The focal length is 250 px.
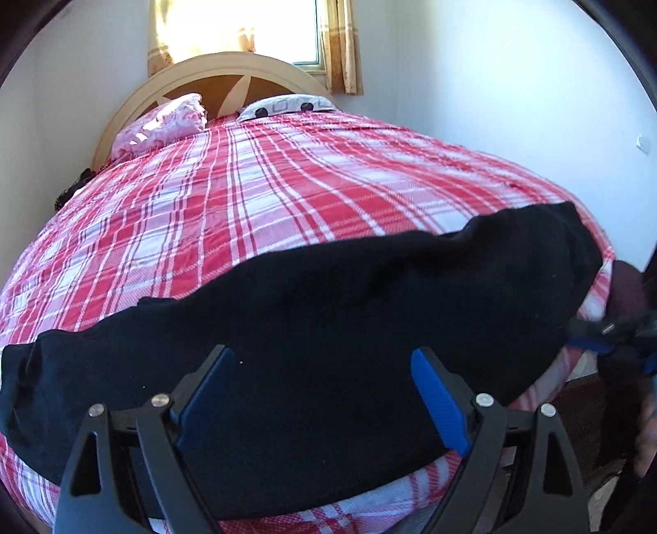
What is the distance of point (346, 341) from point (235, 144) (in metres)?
0.736

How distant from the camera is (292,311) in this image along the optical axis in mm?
158

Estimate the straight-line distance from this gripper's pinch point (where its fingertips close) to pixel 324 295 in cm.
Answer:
4.0

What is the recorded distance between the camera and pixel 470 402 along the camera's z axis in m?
0.068

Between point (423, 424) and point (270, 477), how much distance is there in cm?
8.6

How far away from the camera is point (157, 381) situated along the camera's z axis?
0.422 ft

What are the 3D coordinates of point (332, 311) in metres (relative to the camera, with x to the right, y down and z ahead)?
(0.007, 0.020, 0.158)

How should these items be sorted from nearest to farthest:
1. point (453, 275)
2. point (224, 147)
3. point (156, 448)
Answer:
point (156, 448)
point (453, 275)
point (224, 147)

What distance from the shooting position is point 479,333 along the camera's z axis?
14.4 centimetres

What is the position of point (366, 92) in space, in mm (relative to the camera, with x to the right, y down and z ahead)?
(366, -1501, 1581)

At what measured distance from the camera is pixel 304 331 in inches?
5.95

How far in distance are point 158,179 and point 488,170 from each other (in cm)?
72.7

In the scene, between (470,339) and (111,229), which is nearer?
(470,339)

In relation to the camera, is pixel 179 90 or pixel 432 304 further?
pixel 179 90

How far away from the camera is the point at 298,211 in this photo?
0.835 feet

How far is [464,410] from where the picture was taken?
0.211ft

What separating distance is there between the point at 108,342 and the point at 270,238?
0.565 feet

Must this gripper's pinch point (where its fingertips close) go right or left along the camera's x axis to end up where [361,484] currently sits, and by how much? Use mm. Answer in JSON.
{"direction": "right", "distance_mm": 21}

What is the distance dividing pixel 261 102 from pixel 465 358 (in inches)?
60.69

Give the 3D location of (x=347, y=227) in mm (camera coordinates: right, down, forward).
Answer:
(24, -47, 220)

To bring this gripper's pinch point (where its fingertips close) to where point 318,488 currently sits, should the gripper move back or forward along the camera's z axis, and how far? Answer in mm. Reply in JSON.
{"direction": "back", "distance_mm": 37}

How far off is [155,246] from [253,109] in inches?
49.93

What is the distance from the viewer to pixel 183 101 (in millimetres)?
924

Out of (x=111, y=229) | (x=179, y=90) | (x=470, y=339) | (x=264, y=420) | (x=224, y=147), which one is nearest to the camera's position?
(x=264, y=420)

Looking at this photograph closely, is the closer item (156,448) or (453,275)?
(156,448)

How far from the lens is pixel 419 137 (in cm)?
70.4

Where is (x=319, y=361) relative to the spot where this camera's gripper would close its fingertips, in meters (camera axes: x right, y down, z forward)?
(-0.001, 0.012, 0.009)
